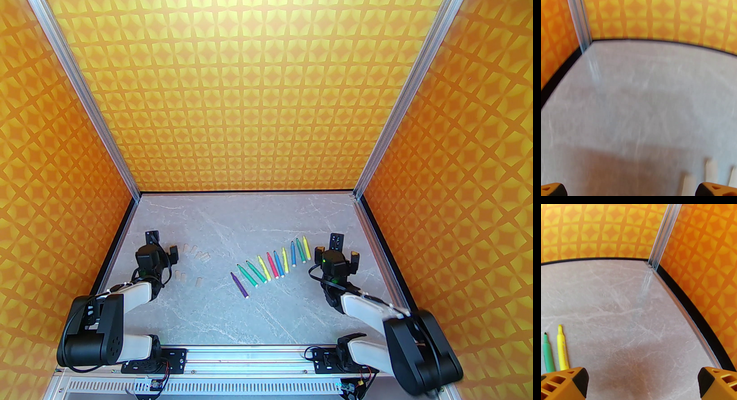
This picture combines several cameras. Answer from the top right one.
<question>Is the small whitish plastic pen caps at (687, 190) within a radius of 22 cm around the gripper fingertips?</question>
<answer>Yes.</answer>
